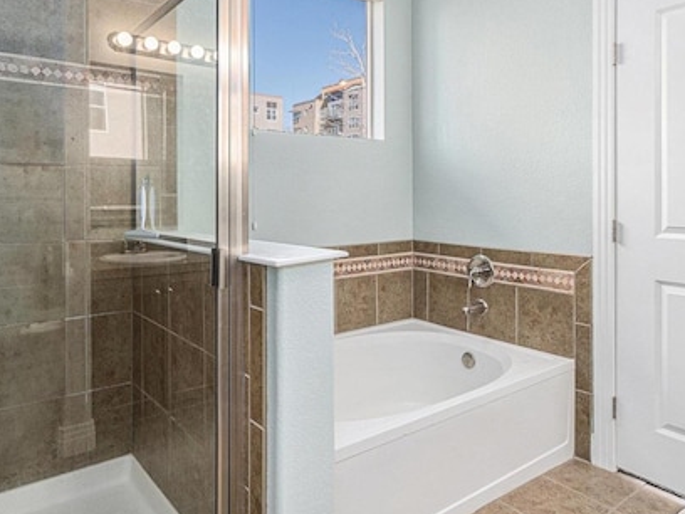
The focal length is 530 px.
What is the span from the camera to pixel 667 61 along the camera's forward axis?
195 cm

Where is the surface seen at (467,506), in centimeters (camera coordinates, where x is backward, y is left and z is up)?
(-193, -44, -88)

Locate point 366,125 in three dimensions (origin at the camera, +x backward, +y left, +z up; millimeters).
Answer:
(-2877, -133, 725)

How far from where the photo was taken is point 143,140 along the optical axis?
1435mm

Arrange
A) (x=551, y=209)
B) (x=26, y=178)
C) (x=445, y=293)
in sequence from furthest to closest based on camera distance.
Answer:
1. (x=445, y=293)
2. (x=551, y=209)
3. (x=26, y=178)

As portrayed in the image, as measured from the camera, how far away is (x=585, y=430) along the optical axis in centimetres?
230

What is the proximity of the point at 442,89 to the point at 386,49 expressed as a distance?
15.1 inches

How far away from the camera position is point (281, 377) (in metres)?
1.33

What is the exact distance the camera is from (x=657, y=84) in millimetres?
1986

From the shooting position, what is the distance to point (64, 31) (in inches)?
53.3

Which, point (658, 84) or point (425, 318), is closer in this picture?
point (658, 84)

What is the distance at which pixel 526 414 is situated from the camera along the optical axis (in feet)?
7.04

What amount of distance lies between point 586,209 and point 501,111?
0.63 m

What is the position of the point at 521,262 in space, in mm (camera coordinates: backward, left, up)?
(-2490, -835, -24)

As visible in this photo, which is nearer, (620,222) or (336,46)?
(620,222)

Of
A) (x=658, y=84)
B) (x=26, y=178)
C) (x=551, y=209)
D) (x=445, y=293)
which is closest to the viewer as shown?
(x=26, y=178)

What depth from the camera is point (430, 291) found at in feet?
9.66

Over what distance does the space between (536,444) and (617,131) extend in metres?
1.30

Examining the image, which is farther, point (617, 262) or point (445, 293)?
point (445, 293)

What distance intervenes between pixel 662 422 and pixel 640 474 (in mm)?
240

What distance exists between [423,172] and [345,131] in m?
0.51

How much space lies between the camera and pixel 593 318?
2.23 metres

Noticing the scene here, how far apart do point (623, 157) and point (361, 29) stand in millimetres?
1524
